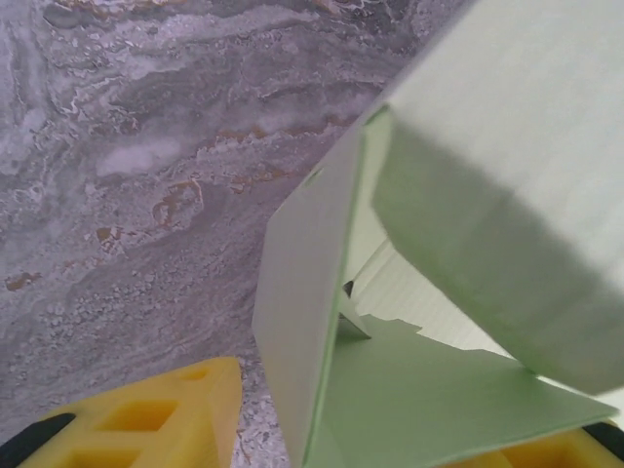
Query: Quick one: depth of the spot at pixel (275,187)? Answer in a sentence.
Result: The spot at pixel (275,187) is at a depth of 15.9 cm.
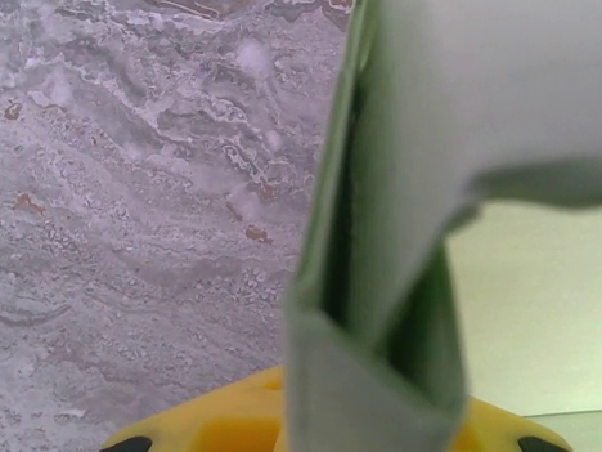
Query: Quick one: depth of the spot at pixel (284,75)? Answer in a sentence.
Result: The spot at pixel (284,75) is at a depth of 24.0 cm.
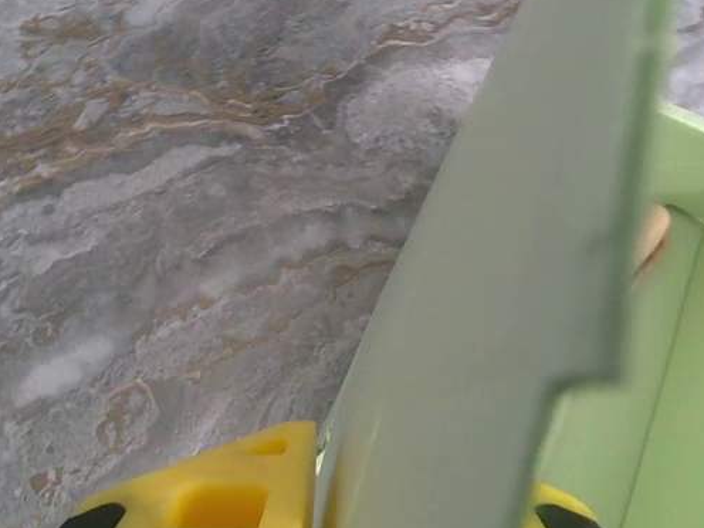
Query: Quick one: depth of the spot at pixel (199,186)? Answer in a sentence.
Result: The spot at pixel (199,186) is at a depth of 20.7 cm.
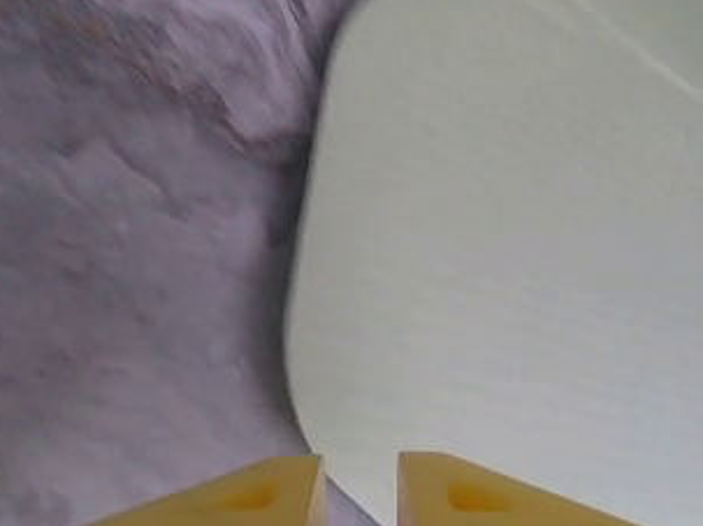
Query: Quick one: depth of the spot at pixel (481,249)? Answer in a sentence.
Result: The spot at pixel (481,249) is at a depth of 14.9 cm.
